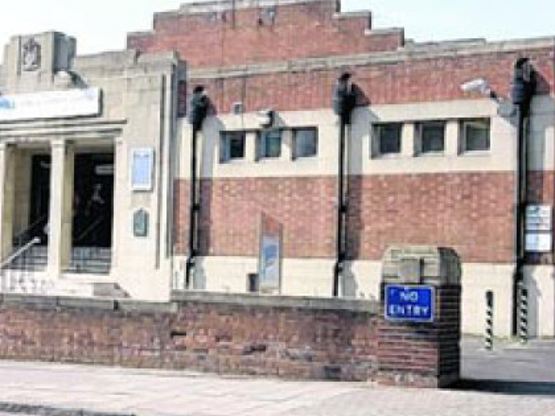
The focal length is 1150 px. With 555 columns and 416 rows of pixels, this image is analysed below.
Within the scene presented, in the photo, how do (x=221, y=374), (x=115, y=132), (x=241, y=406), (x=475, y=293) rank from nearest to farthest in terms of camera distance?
(x=241, y=406) < (x=221, y=374) < (x=475, y=293) < (x=115, y=132)

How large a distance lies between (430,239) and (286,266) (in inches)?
168

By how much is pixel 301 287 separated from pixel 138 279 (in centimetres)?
559

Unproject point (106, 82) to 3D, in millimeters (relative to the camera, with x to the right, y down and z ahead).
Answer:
(-5199, -3820, 34544)

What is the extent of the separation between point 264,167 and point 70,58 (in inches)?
332

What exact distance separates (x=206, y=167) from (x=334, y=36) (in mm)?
7015

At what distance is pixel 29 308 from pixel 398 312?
755 cm

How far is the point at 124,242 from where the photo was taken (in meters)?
33.5

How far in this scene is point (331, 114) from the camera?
97.8 ft

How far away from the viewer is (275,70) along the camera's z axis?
31118mm

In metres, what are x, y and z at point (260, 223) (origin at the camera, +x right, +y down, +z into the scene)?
(-0.44, 0.42, 30.74)

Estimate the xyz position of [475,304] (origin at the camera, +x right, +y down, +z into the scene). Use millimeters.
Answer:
(4558, 2229, 26994)

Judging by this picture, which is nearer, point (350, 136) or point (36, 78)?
point (350, 136)

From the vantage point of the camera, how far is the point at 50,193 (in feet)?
119

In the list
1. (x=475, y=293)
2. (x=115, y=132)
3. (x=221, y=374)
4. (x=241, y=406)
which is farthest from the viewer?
(x=115, y=132)

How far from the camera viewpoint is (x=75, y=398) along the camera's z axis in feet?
50.5

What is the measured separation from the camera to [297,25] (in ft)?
122

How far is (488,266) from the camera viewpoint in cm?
2705

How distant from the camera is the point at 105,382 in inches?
680

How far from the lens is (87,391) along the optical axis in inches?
634

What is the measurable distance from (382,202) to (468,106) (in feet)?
10.7

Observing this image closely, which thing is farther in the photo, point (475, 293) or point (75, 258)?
point (75, 258)

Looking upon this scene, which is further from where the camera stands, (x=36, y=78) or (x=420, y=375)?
(x=36, y=78)
